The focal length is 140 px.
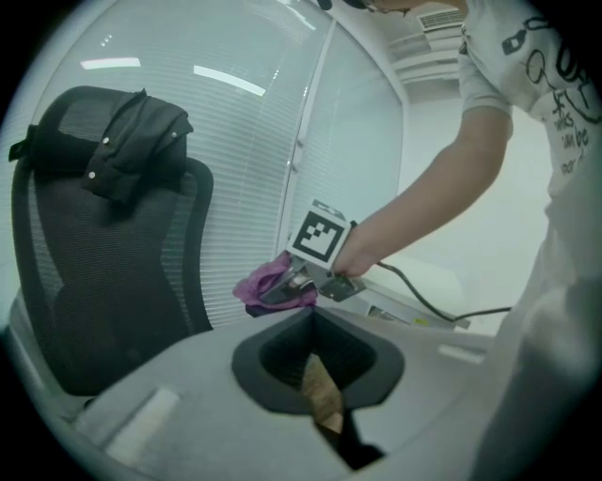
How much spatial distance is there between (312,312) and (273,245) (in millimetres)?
469

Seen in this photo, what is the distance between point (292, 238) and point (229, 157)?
40.6cm

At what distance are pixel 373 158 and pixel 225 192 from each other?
923 millimetres

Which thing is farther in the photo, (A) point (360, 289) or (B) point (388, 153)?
(B) point (388, 153)

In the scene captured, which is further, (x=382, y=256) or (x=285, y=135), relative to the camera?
(x=285, y=135)

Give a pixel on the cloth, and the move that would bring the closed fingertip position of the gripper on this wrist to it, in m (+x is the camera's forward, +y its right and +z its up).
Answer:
[264, 285], offset (0.117, -0.075, -0.025)

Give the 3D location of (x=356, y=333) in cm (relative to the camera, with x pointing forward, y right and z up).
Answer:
(6.6, 2.9, -5.2)

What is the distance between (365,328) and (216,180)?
49.9cm

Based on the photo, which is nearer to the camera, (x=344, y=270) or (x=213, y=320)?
(x=344, y=270)

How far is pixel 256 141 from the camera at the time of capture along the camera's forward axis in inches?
16.59

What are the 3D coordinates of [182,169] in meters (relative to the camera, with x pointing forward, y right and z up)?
(0.235, -0.266, 0.151)

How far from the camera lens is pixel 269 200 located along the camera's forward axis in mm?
504

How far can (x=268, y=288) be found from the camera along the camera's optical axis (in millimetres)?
222

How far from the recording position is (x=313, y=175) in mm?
589

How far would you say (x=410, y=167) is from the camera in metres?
1.079

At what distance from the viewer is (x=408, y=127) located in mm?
1056

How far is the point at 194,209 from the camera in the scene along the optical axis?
311mm

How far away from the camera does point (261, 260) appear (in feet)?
1.757
